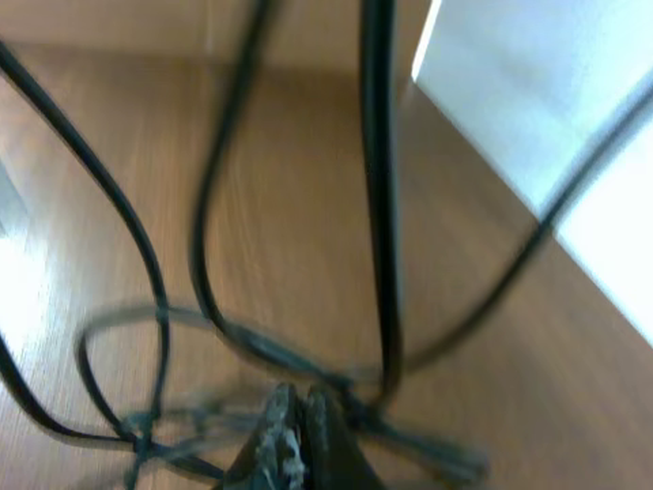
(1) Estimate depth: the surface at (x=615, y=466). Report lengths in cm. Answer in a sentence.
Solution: The surface at (x=615, y=466) sits about 35.1 centimeters away.
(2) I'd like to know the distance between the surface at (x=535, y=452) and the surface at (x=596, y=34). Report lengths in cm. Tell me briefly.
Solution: About 47.2 centimeters, straight-line.
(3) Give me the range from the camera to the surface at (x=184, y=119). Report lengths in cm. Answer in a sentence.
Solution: I'd say 61.7 centimeters.
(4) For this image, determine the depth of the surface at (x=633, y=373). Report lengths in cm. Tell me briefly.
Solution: Approximately 42.7 centimeters.
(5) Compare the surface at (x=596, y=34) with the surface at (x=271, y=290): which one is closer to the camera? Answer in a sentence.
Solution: That would be the surface at (x=271, y=290).
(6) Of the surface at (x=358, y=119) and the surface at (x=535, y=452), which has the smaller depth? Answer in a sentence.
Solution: Pretty sure it's the surface at (x=535, y=452).
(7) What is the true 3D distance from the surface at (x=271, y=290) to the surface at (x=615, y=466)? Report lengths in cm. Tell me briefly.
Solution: 31.1 centimeters
